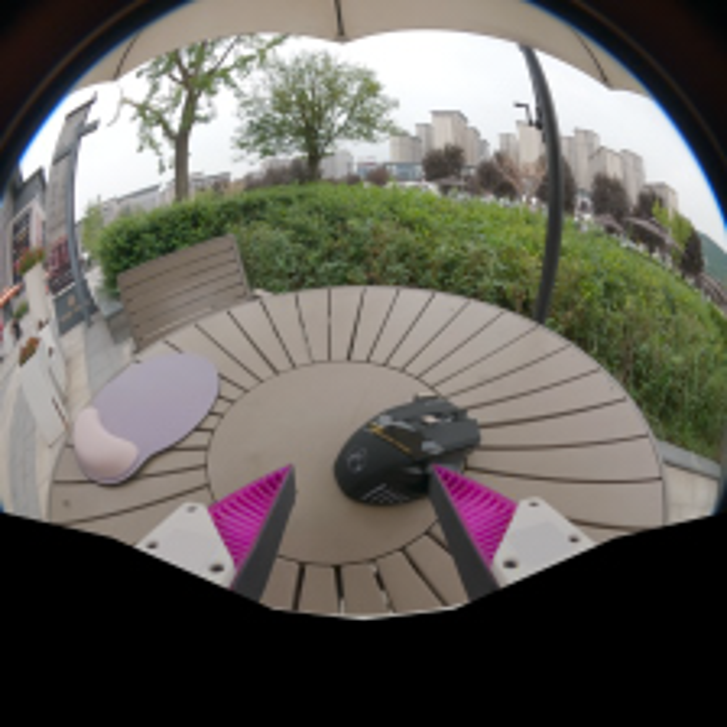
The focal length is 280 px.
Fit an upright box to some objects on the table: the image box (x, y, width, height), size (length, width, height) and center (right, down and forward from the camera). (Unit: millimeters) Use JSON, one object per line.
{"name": "black computer mouse", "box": [334, 396, 146, 110], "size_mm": [119, 65, 43], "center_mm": [38, 71, 216]}

